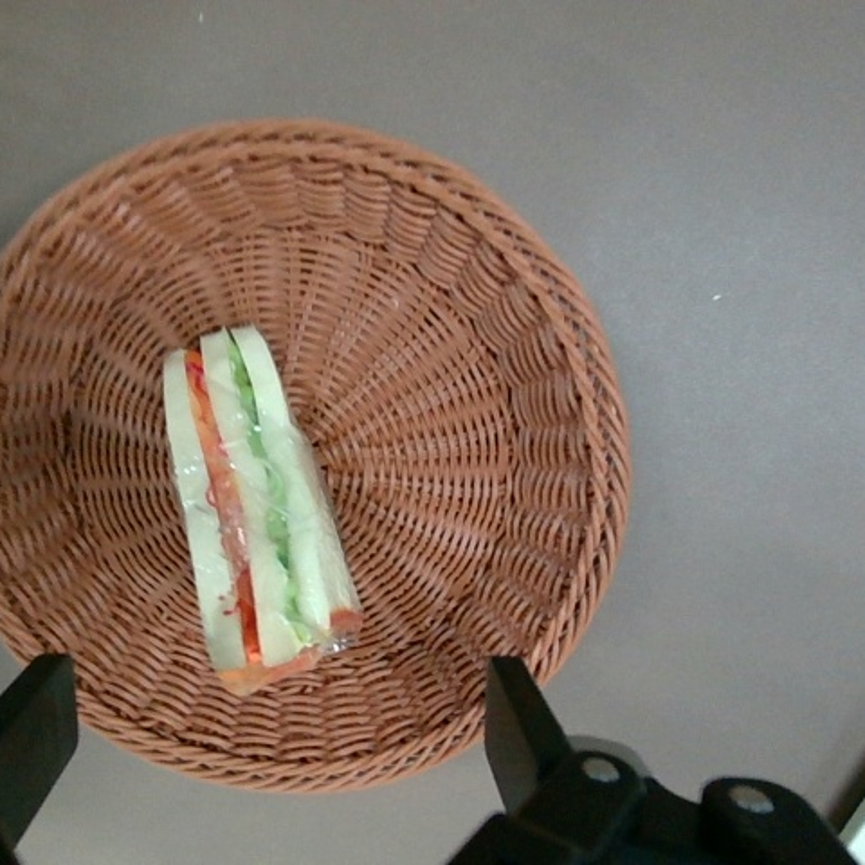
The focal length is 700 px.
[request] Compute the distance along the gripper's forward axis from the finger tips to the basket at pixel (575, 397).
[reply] 12.8 cm from the fingertips.
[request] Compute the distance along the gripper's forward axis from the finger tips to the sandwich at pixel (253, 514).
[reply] 9.3 cm from the fingertips.
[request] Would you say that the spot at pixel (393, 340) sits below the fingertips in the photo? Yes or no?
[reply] No.
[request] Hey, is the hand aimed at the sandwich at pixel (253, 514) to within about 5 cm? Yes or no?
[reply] yes
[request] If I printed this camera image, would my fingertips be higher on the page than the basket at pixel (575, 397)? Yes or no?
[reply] No.
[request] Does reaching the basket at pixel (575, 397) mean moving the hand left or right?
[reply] Right for the basket at pixel (575, 397).
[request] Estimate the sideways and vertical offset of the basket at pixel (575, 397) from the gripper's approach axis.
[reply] The gripper should go 10.9 cm right and 5.0 cm up.
